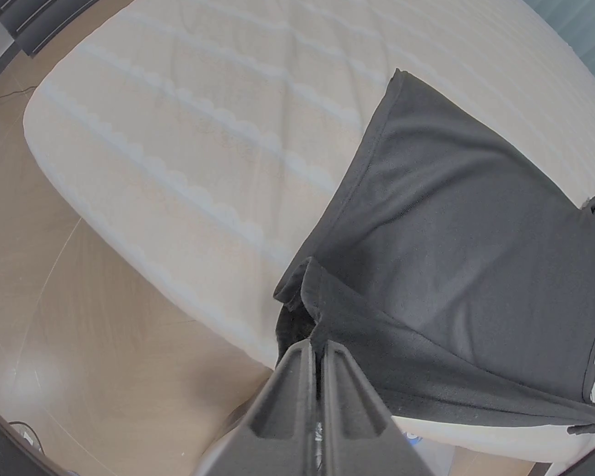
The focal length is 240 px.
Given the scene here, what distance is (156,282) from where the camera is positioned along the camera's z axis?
0.674 feet

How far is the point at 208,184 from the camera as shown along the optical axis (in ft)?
0.673

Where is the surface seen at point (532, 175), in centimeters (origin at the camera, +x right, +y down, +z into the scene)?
(32.9, -8.5, 23.6)

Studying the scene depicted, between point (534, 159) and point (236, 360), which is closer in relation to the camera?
point (534, 159)

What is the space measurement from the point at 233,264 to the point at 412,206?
0.569 ft

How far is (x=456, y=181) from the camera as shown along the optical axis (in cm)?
22.4

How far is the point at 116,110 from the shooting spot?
208 mm

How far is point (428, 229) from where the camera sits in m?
0.212

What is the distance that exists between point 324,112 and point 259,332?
0.219 m

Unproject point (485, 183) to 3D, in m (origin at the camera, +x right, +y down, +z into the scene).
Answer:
(0.221, -0.063, 0.227)

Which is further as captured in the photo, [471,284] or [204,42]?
[204,42]

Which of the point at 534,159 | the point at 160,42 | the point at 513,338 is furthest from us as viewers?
the point at 534,159

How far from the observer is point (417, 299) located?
19.9 centimetres

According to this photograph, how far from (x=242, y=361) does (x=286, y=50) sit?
673mm

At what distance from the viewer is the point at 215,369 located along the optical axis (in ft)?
1.920

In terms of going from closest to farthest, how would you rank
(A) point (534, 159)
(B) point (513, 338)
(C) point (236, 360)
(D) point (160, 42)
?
(B) point (513, 338) < (D) point (160, 42) < (A) point (534, 159) < (C) point (236, 360)

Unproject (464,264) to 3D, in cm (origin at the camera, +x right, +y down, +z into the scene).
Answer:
(17.0, 2.9, 21.0)

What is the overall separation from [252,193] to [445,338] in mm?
228

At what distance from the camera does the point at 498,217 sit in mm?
222

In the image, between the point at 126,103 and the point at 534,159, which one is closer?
the point at 126,103

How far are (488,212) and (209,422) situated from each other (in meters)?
0.791

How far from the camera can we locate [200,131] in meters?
0.211

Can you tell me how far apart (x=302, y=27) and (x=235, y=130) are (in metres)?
0.185
